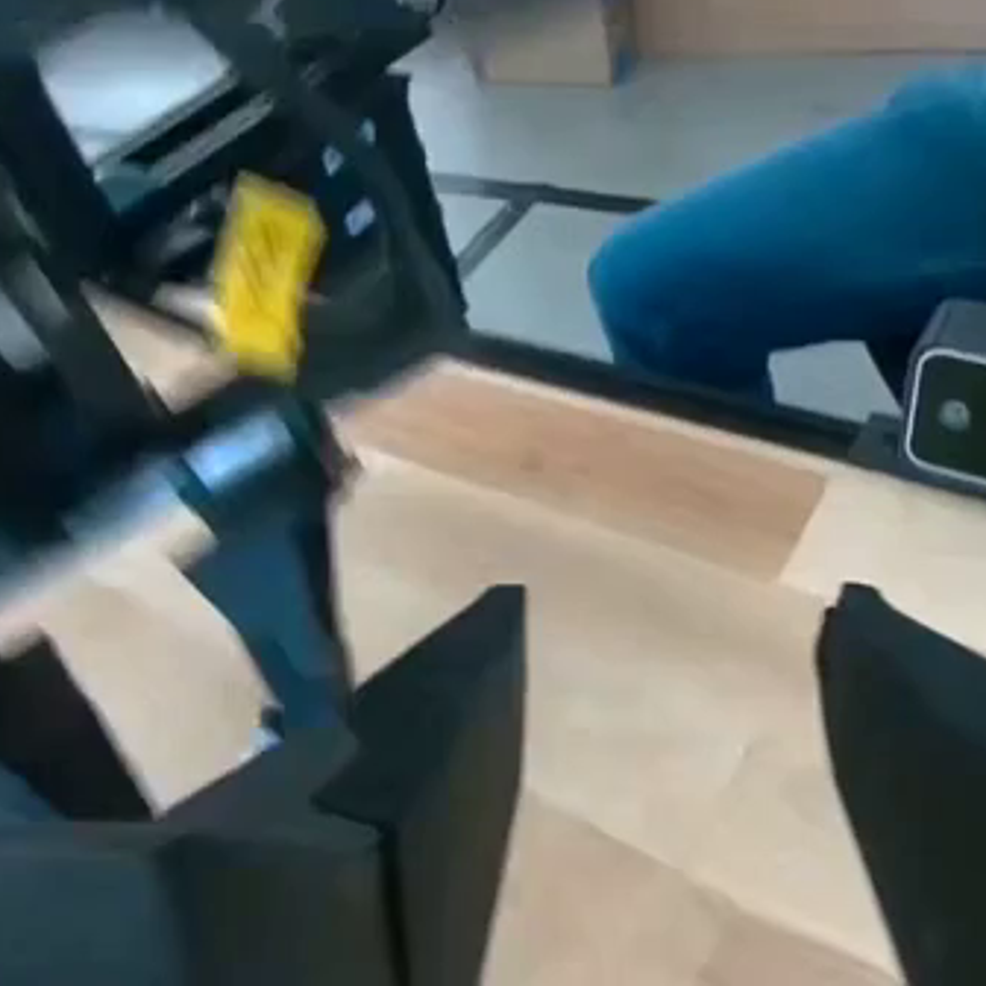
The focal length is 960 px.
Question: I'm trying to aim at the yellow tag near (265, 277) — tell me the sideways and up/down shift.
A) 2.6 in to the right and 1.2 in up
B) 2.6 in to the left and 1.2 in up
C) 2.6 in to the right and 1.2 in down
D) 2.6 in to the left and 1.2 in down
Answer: B

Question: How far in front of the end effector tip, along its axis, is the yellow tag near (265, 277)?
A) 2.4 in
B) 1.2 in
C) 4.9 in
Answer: A

